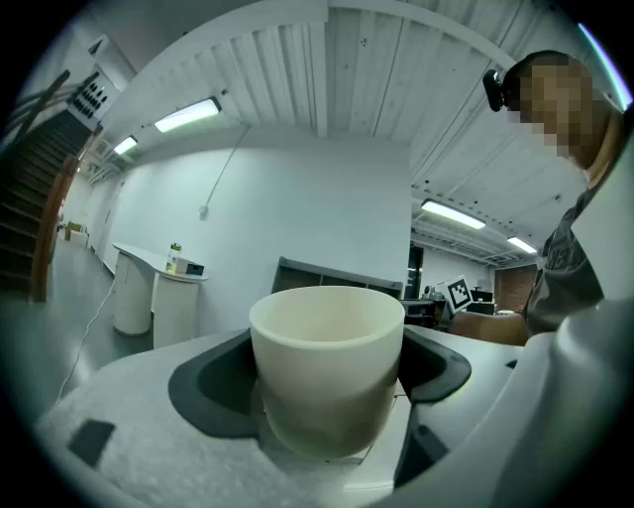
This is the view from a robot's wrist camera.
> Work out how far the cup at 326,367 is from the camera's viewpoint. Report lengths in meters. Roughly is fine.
~0.05 m
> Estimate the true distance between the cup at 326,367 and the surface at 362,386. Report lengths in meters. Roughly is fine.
~0.02 m
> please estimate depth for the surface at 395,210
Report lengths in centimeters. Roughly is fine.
~122 cm
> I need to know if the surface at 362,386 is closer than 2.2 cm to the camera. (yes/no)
no
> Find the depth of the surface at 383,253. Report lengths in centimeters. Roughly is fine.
~115 cm
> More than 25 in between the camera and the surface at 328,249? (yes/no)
yes
